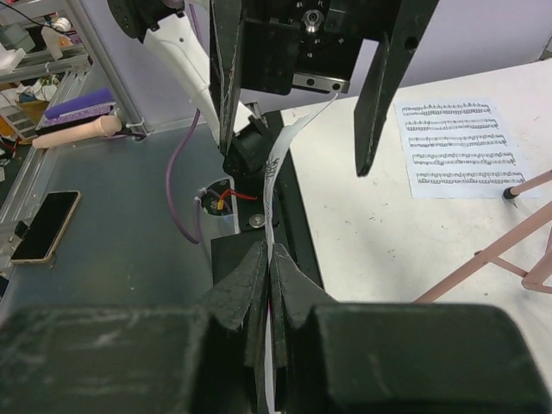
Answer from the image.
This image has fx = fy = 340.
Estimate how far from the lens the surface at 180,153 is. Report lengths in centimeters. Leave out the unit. 76.7
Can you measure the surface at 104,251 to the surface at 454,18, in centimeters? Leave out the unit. 89.3
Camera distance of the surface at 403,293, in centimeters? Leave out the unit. 49.3
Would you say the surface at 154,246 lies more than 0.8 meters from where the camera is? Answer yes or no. No
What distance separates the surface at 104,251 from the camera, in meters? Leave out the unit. 0.618
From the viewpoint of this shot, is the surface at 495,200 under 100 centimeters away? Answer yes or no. Yes
